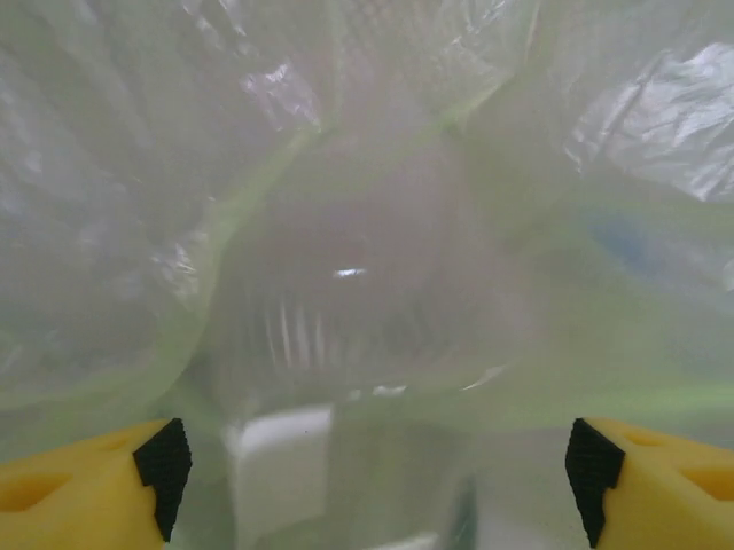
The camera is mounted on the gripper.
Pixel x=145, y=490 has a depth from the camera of 3.1 inches.
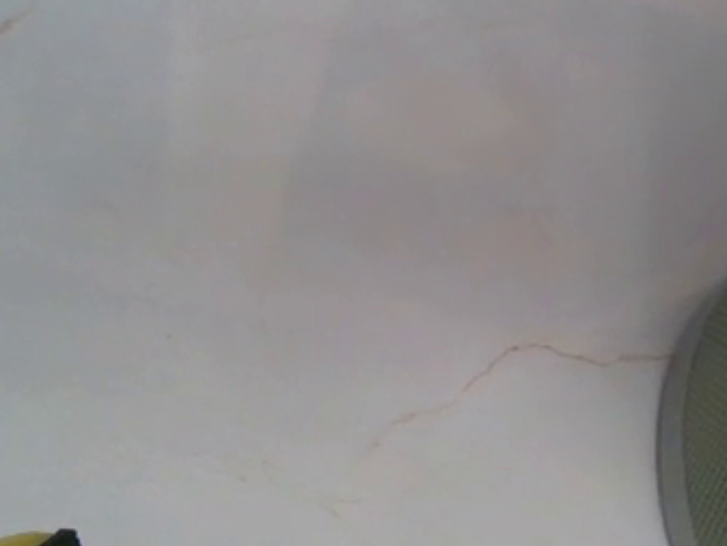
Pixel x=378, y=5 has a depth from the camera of 13.7 inches.
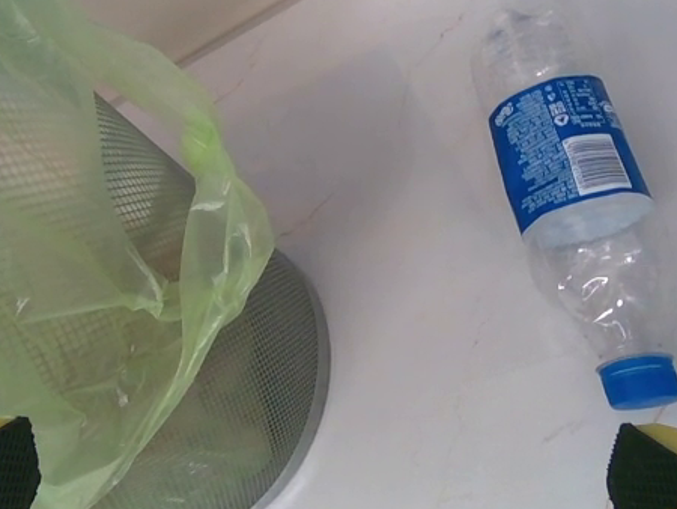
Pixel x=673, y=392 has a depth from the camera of 10.7 inches.
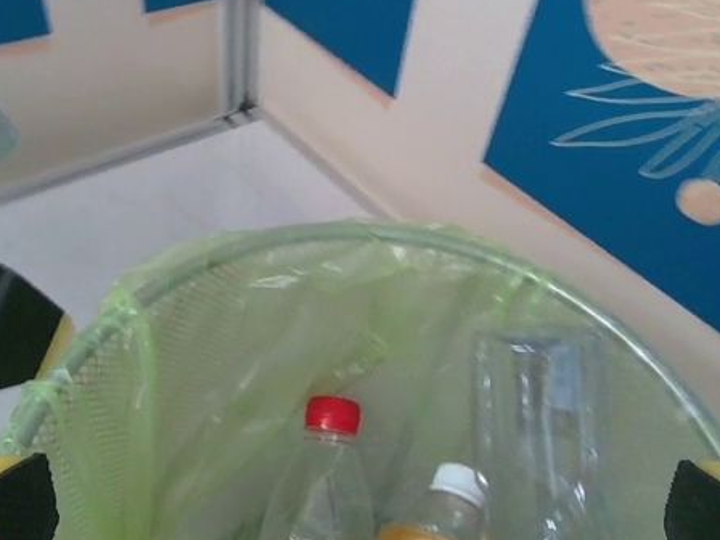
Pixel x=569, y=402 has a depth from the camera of 11.5 inches.
